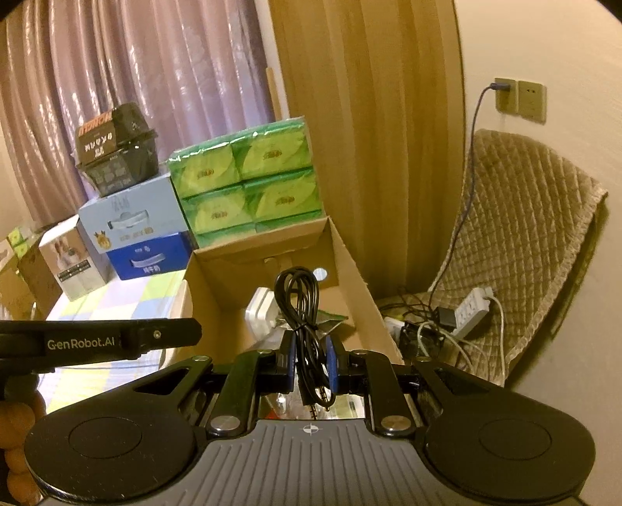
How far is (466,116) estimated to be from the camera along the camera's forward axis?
2.202 ft

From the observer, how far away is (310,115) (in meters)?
0.640

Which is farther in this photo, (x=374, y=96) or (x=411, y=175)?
(x=411, y=175)

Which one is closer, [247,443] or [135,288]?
[247,443]

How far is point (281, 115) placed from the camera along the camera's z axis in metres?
0.921

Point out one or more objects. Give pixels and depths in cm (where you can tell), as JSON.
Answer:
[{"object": "power strip", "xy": [472, 311], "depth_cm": 63.5}, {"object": "charger block", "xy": [259, 308], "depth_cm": 38.9}, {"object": "quilted chair", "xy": [517, 241], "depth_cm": 52.7}, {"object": "coiled black audio cable", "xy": [297, 296]}]

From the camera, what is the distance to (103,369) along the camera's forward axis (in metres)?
0.408

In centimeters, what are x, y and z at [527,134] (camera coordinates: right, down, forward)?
(49.3, -30.5, 46.6)

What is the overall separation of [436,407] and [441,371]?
0.018 m

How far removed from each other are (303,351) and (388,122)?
2.350 feet

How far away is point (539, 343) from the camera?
1.831ft

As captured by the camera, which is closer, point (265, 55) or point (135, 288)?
point (135, 288)

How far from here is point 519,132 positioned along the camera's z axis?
48.8 centimetres

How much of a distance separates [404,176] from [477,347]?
517 mm

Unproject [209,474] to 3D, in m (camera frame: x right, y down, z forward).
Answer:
(-0.018, 0.037, 0.040)

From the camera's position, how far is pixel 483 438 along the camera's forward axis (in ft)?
0.149

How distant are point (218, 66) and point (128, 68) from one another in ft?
1.692

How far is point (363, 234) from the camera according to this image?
859 millimetres
